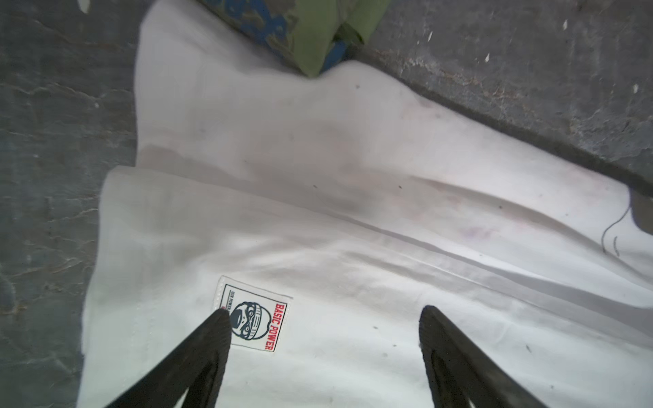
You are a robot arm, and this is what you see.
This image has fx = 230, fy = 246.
Is the gripper positioned right of where the small sewn label is?
yes
Which direction in the image, down or up, should the cloth near (325, 190) be moved toward the small sewn label?
down
Will the fingertips stop short of the small sewn label if the gripper is pushed forward 2 centimetres?
yes
